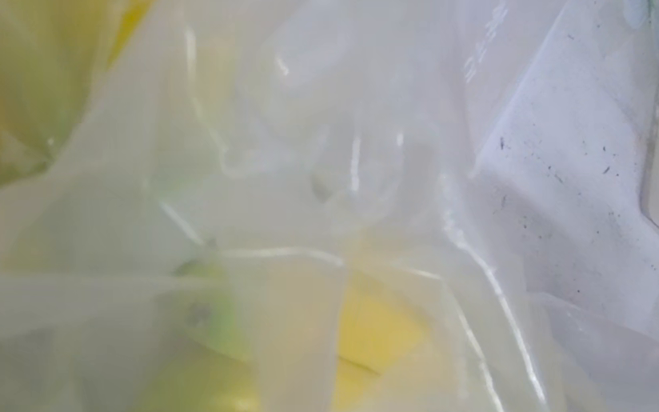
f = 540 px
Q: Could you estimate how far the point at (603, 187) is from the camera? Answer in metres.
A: That's 0.42 metres.
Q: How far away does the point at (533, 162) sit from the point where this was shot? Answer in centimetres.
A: The depth is 35 centimetres.
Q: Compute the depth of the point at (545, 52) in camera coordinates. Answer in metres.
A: I'd say 0.37 metres.
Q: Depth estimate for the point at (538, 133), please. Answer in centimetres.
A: Looks like 36 centimetres.
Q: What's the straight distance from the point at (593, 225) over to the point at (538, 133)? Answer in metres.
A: Roughly 0.09 metres in a straight line.
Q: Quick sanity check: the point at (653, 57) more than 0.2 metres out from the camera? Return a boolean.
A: True
